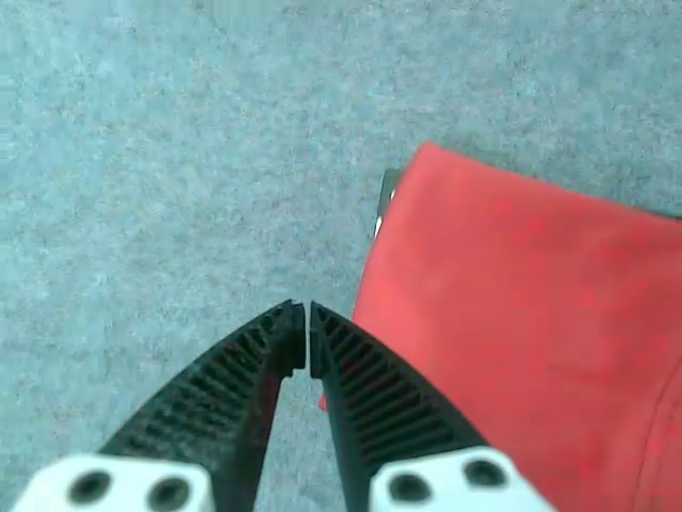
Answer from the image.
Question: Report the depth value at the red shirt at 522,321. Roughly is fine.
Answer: about 0.23 metres

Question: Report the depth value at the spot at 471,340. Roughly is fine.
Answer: about 0.23 metres

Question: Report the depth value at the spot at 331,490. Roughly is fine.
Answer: about 0.28 metres

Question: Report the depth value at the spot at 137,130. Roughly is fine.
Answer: about 0.31 metres

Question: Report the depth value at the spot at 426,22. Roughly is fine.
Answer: about 0.31 metres

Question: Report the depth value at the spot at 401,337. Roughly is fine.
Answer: about 0.23 metres

